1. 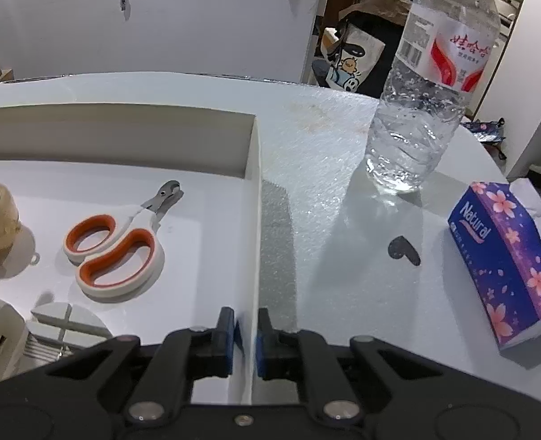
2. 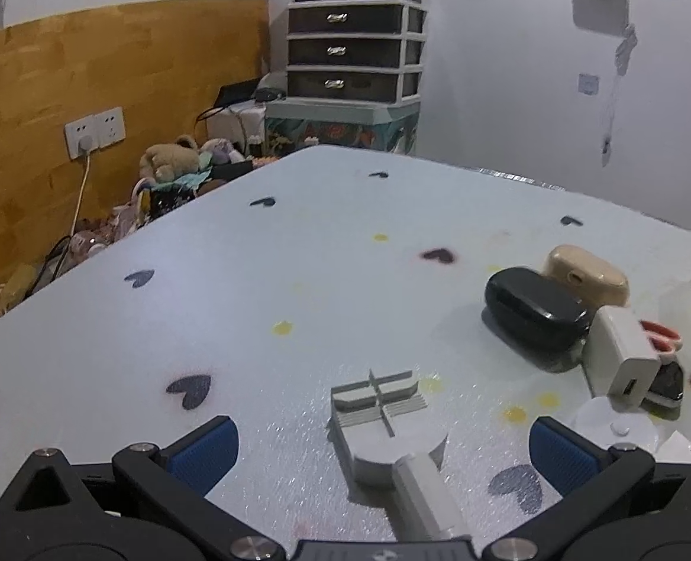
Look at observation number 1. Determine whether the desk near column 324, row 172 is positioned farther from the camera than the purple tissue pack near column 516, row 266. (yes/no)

Yes

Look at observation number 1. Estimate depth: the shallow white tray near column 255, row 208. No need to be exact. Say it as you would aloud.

Sixteen centimetres

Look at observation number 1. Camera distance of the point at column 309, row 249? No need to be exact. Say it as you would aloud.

Twenty-two centimetres

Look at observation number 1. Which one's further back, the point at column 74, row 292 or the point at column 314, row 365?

The point at column 74, row 292

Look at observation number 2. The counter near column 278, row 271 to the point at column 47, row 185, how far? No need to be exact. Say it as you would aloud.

Eighty centimetres

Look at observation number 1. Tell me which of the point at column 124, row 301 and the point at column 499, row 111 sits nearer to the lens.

The point at column 124, row 301

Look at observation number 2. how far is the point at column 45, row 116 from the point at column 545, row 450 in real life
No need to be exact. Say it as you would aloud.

One hundred six centimetres

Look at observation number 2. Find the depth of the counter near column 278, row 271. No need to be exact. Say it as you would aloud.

Thirty-six centimetres

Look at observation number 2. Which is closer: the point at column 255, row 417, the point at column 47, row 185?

The point at column 255, row 417

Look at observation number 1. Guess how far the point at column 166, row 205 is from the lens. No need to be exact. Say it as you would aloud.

Twenty-two centimetres

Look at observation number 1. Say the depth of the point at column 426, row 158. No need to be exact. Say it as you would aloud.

Twenty-five centimetres

